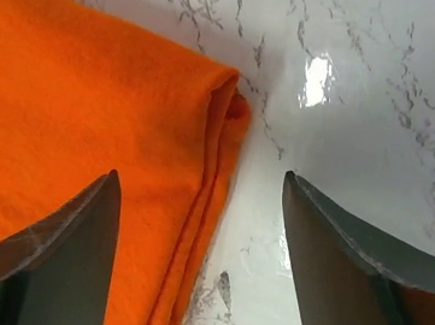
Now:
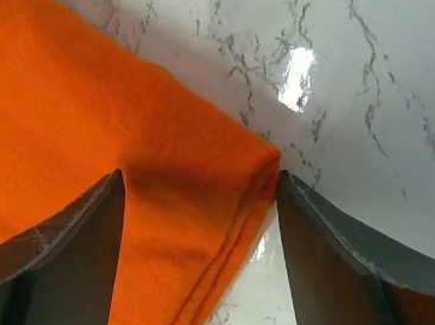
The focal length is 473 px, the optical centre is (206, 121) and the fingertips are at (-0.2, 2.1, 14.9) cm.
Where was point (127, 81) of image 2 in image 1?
[96, 31]
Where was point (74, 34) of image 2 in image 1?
[47, 0]
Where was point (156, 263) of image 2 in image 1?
[146, 208]
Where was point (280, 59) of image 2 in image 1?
out of view
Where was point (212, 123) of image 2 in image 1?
[174, 55]
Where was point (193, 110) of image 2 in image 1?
[156, 47]
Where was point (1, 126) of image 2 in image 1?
out of view
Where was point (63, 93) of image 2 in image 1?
[41, 52]
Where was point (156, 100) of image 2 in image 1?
[122, 42]
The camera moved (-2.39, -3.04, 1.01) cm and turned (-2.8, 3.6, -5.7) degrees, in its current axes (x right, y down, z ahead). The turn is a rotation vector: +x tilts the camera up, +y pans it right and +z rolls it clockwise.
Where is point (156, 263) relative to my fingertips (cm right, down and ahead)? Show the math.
In image 1: (146, 208)
Lens distortion: small
With the camera's turn undone = (146, 208) rotated by (2.8, -3.6, 5.7) degrees = (109, 177)
Parallax in y = 177 - 263 = -86 px
Pixels from centre = 177 - 121 = 56 px
Depth = (focal length * move down - pixels from centre * move ahead) / parallax = (473 * (-3.04) - 56 * 1.01) / (-86) = (-1437.92 - 56.56) / (-86) = -1494.48 / (-86) = 17.4 cm
Right of the camera = (x - centre x) * depth / focal length = (156 - 206) * 17.4 / 473 = -1.8 cm
Down from the camera = (y - centre y) * depth / focal length = (263 - 121) * 17.4 / 473 = 5.2 cm
From the fingertips = (right, down, depth) - fingertips = (-1.8, 5.2, 17.4) - (-0.2, 2.1, 14.9) = (-1.6, 3.1, 2.5) cm
Would closing now pinch that exact spot? no
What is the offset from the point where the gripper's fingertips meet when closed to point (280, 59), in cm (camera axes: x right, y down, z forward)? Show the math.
In image 1: out of view, so can't triangulate
Depth by eye: about 14.7 cm
Right of the camera = (x - centre x) * depth / focal length = (280 - 206) * 14.7 / 473 = 2.3 cm
Down from the camera = (y - centre y) * depth / focal length = (59 - 121) * 14.7 / 473 = -1.9 cm
From the fingertips = (right, down, depth) - fingertips = (2.3, -1.9, 14.7) - (-0.2, 2.1, 14.9) = (2.5, -4.0, -0.2) cm
Would closing now pinch that exact spot? no
